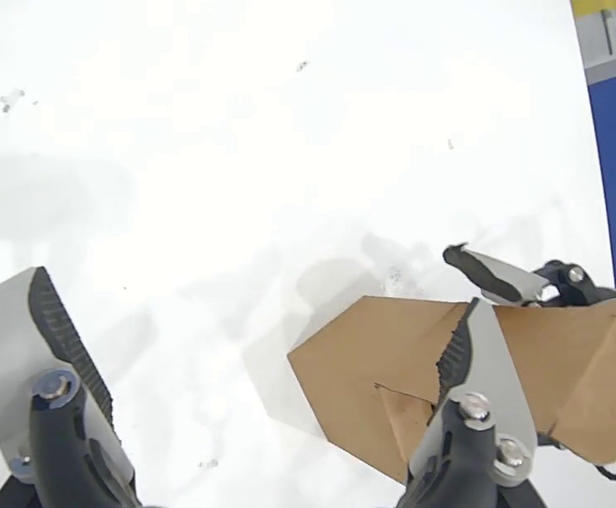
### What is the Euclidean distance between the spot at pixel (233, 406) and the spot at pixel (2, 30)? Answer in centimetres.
Close to 23.0 centimetres.

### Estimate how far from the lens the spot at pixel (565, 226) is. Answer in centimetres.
About 48.6 centimetres.

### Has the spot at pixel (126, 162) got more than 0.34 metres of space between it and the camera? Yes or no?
No.

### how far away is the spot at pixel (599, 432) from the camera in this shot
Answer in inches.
The spot at pixel (599, 432) sits about 6.5 inches away.

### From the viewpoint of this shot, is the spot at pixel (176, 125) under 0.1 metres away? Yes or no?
No.

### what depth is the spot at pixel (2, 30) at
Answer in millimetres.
About 169 millimetres from the camera.

